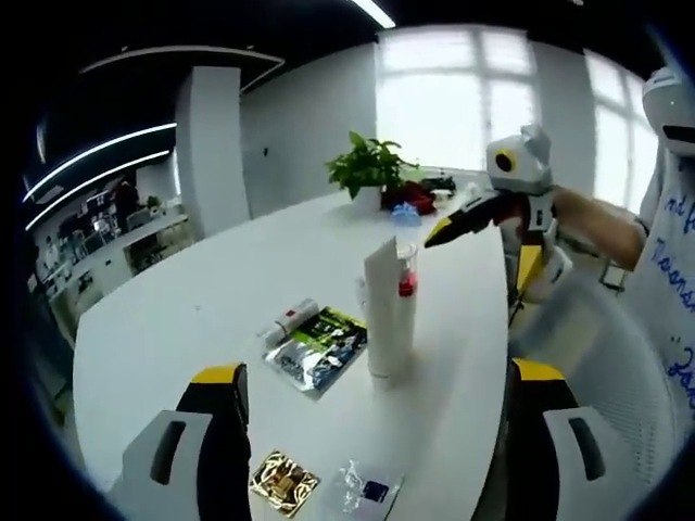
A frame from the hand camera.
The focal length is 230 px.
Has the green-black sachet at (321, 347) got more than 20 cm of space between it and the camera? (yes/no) Yes.
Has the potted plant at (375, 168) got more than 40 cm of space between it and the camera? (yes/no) Yes.
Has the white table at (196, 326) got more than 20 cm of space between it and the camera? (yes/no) Yes.
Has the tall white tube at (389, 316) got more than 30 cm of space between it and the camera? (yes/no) No.
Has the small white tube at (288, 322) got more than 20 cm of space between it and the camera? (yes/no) Yes.
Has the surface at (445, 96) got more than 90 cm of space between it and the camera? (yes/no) Yes.
